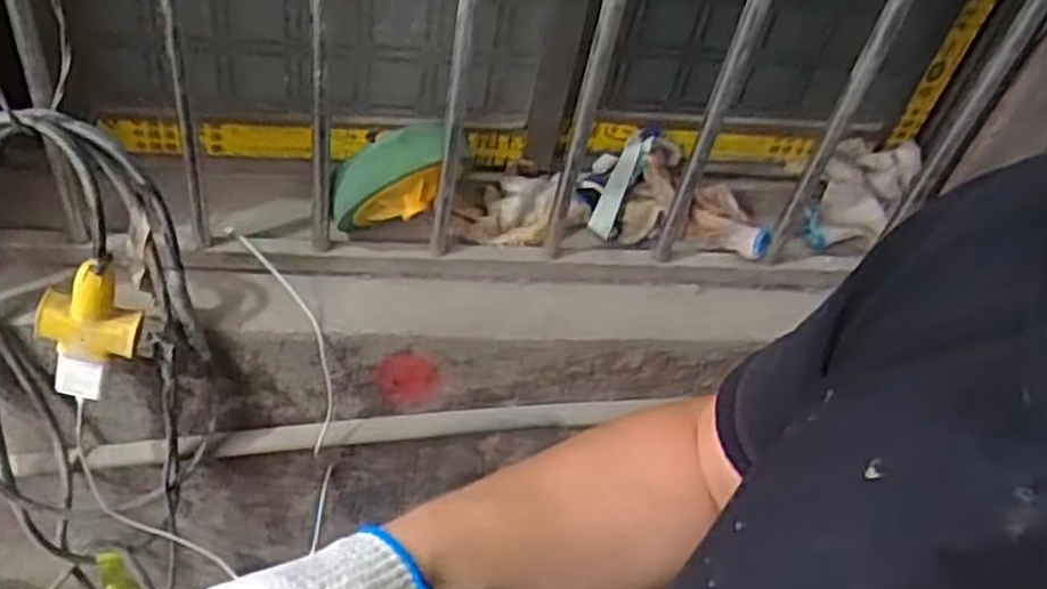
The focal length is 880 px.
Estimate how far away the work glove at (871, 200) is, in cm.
96.8
